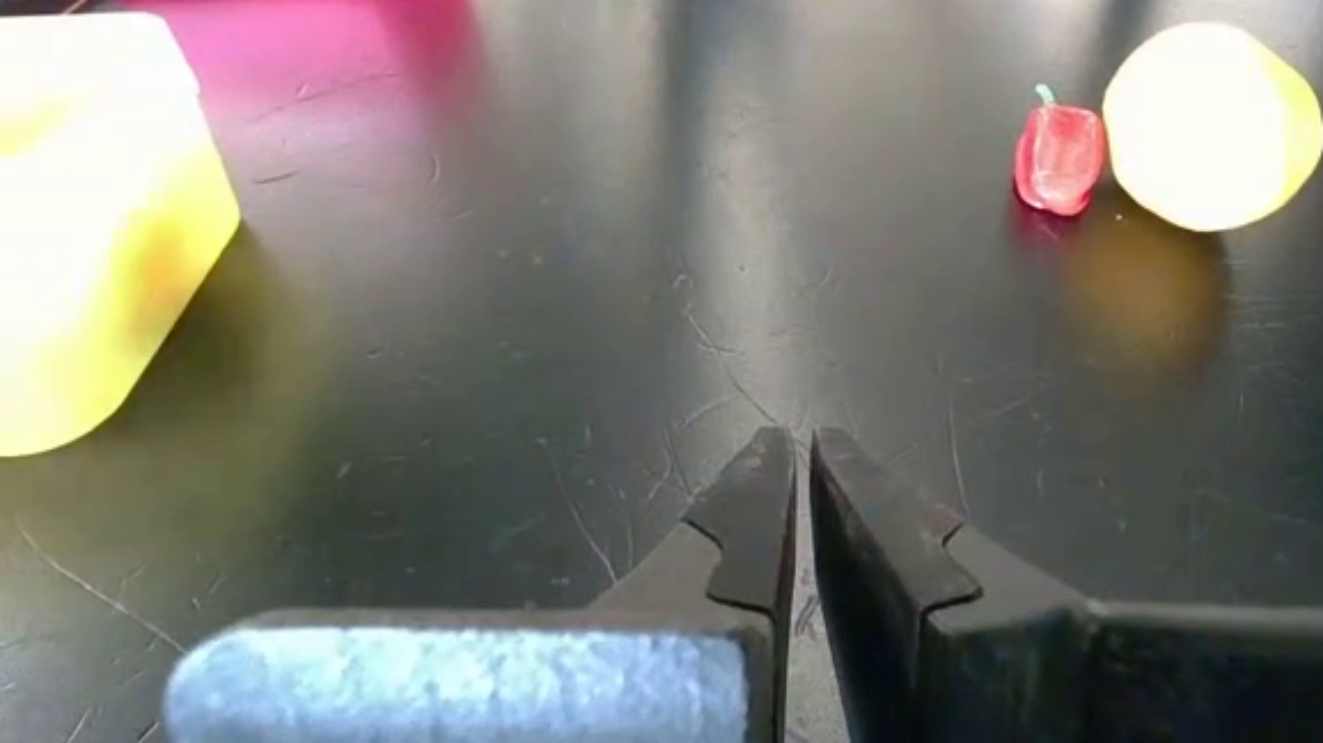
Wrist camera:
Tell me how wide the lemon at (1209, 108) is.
67 mm
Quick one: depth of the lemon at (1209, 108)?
217 mm
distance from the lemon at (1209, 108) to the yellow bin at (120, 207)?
313 mm
